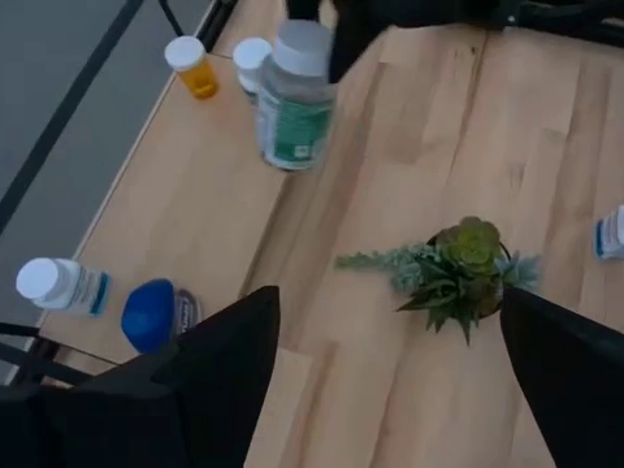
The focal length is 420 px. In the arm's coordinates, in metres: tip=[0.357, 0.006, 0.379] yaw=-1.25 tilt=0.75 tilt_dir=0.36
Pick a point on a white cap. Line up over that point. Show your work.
White cap: pixel (302, 50)
Going straight down, the gripper lands at: (381, 391)
Gap right in the picture ≈ -0.056 m
Gap up in the picture ≈ 0.215 m
Picture right, in the arm's axes = (cos(yaw), sin(yaw)) = (cos(-1.25), sin(-1.25)) = (0.315, -0.949)
Picture up, in the arm's axes = (-sin(yaw), cos(yaw)) = (0.949, 0.315)
Move = gap right × picture right + gap up × picture up = -0.056 × (0.315, -0.949) + 0.215 × (0.949, 0.315) = (0.186, 0.121) m
Goal = tip + move = (0.357, 0.006) + (0.186, 0.121) = (0.543, 0.127) m
Length of the move = √(0.186² + 0.121²) = 0.222 m
Lined up before the move (within 0.02 m)? 0.222 ≥ 0.02, so no
